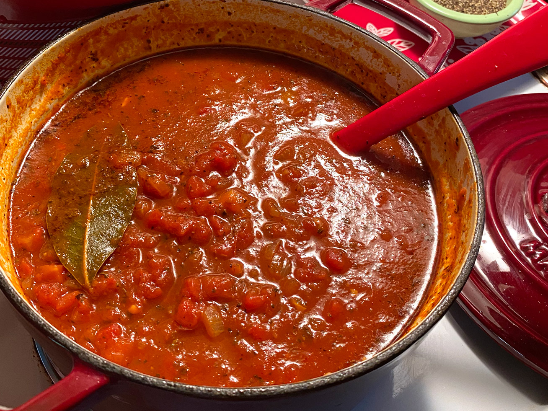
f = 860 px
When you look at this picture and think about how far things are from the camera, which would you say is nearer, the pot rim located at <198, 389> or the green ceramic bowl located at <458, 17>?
The pot rim
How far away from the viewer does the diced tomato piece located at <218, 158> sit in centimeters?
46 cm
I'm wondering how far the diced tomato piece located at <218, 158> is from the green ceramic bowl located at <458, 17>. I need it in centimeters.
20 cm
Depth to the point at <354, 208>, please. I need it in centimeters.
46 cm
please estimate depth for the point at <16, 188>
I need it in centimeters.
46 cm
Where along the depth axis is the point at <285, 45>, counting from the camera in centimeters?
51 cm
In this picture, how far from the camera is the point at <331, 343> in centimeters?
42 cm
